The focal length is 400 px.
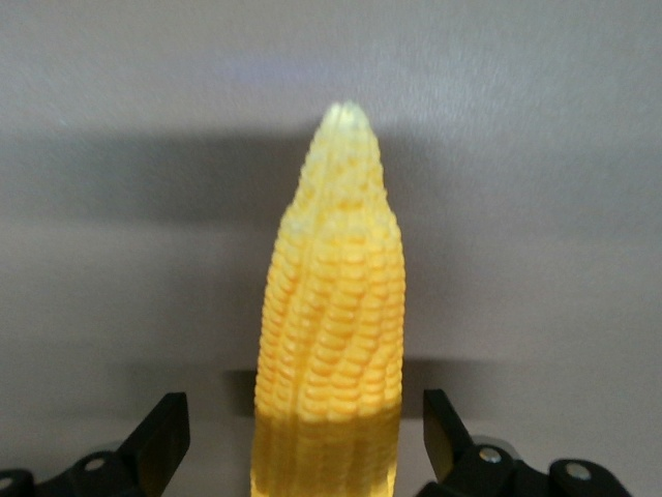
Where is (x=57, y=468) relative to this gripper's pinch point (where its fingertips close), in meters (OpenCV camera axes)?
(-0.109, 0.035, 0.008)

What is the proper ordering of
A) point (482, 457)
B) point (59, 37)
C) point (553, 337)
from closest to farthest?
1. point (482, 457)
2. point (59, 37)
3. point (553, 337)

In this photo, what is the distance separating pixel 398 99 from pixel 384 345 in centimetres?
7.7

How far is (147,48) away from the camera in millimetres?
127

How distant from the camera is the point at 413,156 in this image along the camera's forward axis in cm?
13.3

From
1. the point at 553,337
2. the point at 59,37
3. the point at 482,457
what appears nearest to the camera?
the point at 482,457

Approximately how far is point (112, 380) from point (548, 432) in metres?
0.175

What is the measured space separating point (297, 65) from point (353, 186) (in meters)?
0.050

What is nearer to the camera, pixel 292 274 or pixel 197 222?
pixel 292 274

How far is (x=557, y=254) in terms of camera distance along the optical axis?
0.139 meters

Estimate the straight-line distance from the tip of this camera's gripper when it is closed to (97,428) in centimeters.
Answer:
8.8

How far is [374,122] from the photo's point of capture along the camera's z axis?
0.428 feet

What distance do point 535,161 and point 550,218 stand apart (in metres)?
0.021

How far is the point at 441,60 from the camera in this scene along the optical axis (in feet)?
0.410

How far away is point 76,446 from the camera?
167 millimetres

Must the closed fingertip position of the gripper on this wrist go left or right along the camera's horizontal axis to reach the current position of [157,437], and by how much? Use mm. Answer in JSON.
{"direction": "left", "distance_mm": 43}

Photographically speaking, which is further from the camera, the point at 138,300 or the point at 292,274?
the point at 138,300

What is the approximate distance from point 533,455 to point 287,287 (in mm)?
129

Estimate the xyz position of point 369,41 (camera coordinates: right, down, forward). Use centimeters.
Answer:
(1.1, -6.5, 12.4)

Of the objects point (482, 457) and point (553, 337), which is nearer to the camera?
point (482, 457)

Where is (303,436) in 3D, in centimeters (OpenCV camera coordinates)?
(-0.9, 5.4, 11.6)

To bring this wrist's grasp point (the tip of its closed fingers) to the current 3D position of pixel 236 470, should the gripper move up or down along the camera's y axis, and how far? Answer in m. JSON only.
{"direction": "down", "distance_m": 0.034}

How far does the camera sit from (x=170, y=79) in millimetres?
129

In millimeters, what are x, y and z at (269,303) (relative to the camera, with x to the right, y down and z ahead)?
(-19, 16, 118)

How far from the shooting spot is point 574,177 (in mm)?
132

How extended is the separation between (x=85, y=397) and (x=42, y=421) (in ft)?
0.076

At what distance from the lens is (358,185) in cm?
10.6
